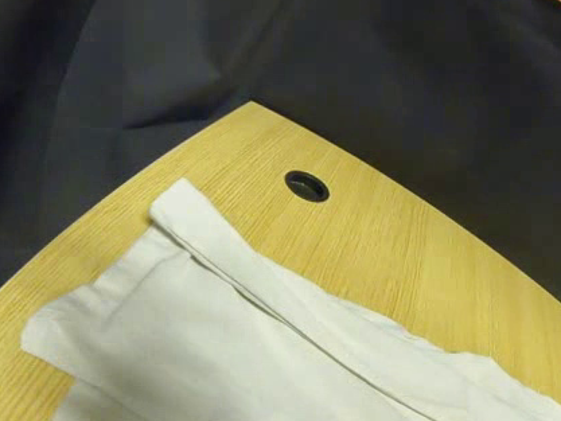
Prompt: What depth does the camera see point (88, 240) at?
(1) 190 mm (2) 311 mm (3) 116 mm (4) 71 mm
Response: 2

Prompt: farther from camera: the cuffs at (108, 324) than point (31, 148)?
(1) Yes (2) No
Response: 2

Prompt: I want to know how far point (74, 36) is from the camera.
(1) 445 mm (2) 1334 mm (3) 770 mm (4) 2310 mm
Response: 1

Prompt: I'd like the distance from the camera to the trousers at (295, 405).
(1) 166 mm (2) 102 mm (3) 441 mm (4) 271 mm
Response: 4

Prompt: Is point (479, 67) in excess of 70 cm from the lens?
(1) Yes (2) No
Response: 2

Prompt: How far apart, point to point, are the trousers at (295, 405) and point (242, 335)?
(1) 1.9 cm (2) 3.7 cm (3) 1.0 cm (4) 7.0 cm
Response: 4

